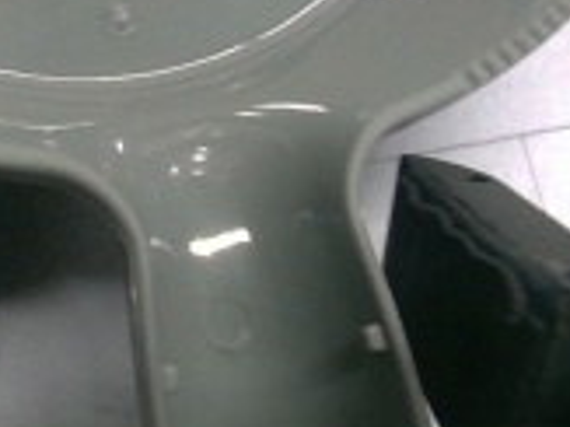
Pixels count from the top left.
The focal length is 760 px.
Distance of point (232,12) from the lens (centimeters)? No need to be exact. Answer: Somewhere near 11 cm.
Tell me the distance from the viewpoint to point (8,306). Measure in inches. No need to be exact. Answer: That's 4 in.
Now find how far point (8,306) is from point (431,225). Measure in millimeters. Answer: roughly 57 mm
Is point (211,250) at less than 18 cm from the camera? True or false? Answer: True.
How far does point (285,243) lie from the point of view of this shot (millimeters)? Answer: Roughly 90 mm from the viewpoint.
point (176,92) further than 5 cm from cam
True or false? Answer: True.
